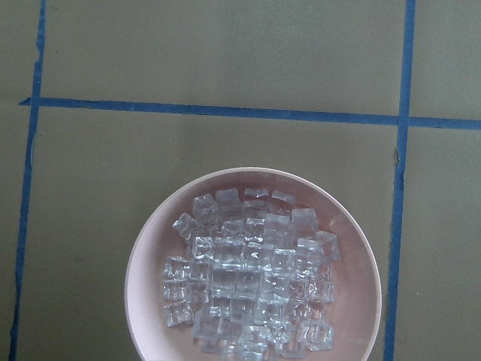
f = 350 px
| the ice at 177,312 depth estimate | 32.7 cm |
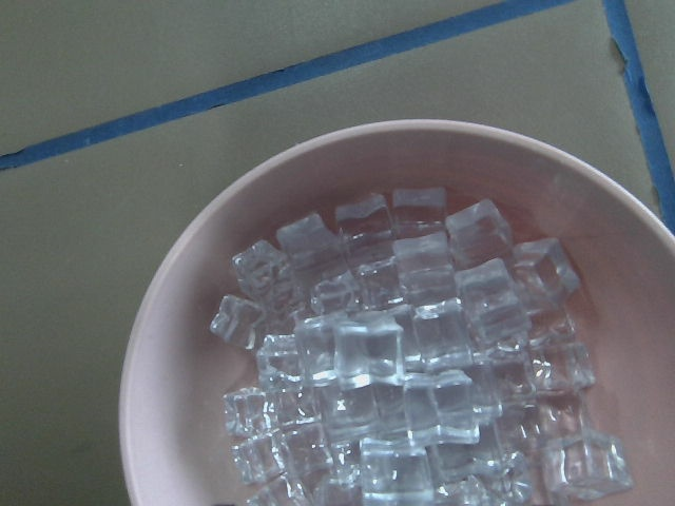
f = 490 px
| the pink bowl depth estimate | 19.7 cm |
